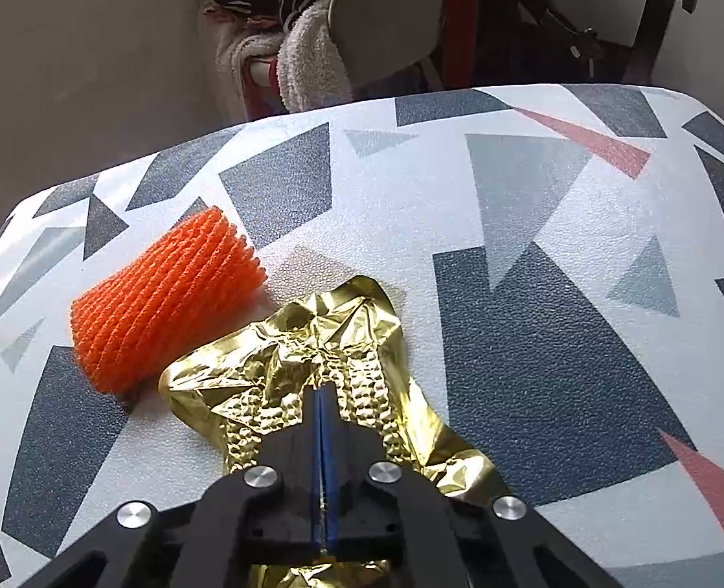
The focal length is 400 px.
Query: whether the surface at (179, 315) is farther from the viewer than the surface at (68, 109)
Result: no
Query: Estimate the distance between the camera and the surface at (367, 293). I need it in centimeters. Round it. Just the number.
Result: 18
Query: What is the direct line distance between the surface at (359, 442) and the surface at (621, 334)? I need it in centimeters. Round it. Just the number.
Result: 15
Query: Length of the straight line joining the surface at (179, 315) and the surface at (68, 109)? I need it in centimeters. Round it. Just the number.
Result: 98
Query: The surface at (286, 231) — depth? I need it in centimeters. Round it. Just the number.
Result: 25
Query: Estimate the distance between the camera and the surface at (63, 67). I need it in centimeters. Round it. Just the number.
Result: 66
